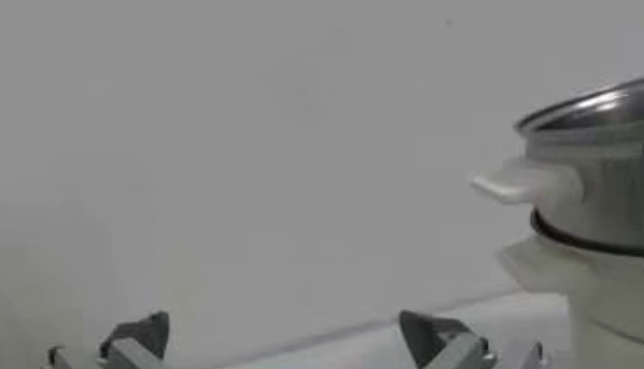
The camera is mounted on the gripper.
Q: Say the depth of point 394,39.
A: 663 millimetres B: 973 millimetres
A: A
Q: Say the depth of point 184,310.
A: 1463 millimetres B: 679 millimetres
A: B
Q: Say the depth of point 445,7.
A: 663 millimetres B: 1271 millimetres
A: A
Q: Say the depth of point 277,210.
A: 674 millimetres B: 1048 millimetres
A: A
